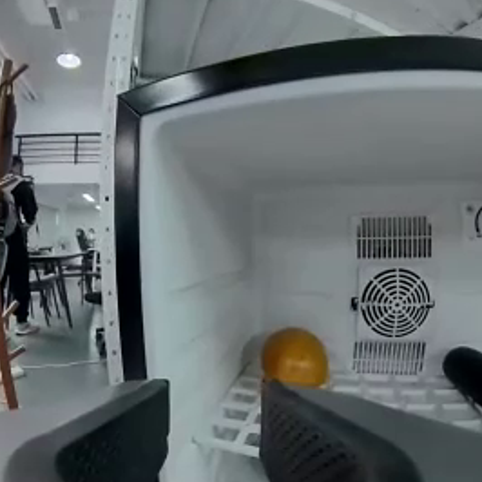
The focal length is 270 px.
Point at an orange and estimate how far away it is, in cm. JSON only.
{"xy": [296, 357], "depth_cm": 24.8}
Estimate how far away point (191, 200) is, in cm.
19.9
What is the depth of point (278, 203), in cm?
33.3
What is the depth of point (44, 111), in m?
5.28
